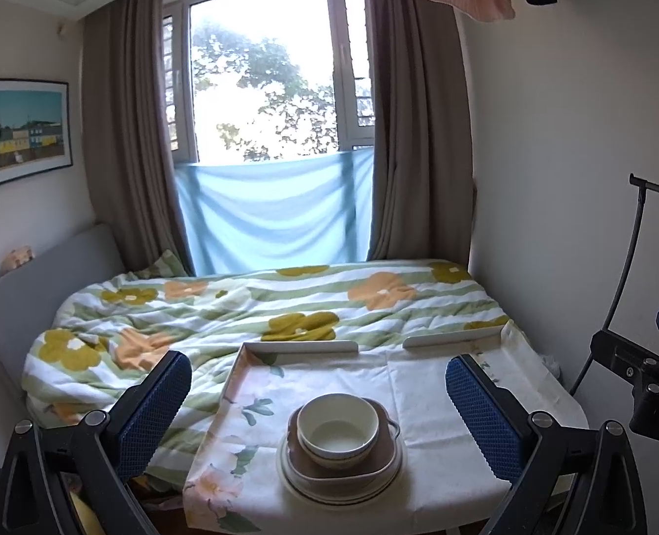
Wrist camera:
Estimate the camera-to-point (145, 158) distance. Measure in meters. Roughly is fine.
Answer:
approximately 1.40 metres
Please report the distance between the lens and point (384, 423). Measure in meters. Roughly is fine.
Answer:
approximately 0.39 metres
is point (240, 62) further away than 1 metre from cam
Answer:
yep
